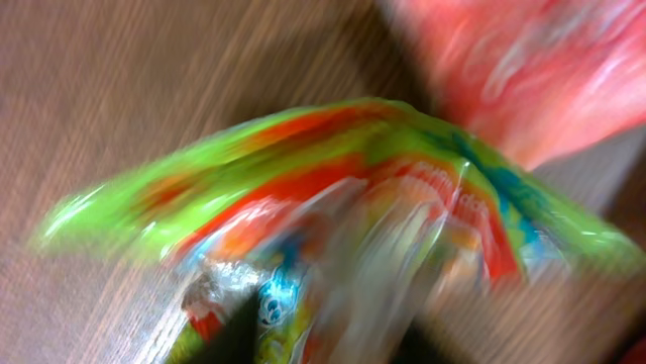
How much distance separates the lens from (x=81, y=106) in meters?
0.134

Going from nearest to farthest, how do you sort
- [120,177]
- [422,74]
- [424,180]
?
[424,180]
[422,74]
[120,177]

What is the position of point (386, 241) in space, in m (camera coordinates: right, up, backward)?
(0.019, -0.017, -0.094)

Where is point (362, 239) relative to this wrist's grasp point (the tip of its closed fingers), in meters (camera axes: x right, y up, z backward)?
(0.012, 0.018, 0.002)

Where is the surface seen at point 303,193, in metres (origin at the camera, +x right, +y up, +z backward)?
(-0.005, -0.004, -0.091)

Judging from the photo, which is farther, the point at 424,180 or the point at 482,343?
the point at 482,343

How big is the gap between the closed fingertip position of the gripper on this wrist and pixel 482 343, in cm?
7.3

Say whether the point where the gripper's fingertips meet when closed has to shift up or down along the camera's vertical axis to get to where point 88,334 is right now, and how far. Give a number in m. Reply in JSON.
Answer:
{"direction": "down", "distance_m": 0.035}

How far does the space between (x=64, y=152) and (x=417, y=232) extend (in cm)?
14.6

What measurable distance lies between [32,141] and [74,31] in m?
0.050

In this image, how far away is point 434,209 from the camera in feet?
0.307

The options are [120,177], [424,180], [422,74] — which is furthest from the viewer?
[120,177]

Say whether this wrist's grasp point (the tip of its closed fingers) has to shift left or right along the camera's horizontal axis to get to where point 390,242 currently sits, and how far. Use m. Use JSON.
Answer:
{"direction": "right", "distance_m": 0.020}

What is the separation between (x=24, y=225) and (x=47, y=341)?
0.180 feet

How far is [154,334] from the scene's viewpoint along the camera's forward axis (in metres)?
0.142

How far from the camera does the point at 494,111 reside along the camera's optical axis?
9.3 centimetres

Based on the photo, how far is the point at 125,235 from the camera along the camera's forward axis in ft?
0.449

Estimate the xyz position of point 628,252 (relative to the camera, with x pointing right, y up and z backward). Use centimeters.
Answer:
(10.6, -2.5, -11.2)

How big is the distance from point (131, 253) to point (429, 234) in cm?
12.1

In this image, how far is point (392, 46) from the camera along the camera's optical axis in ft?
0.377

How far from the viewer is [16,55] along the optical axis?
0.135m

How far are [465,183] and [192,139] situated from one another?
0.100 metres

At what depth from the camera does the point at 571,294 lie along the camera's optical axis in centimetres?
11.6

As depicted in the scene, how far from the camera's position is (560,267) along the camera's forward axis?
0.112 m

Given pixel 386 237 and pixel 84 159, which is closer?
pixel 386 237

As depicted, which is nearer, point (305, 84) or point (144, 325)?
point (305, 84)

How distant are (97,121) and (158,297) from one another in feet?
0.256
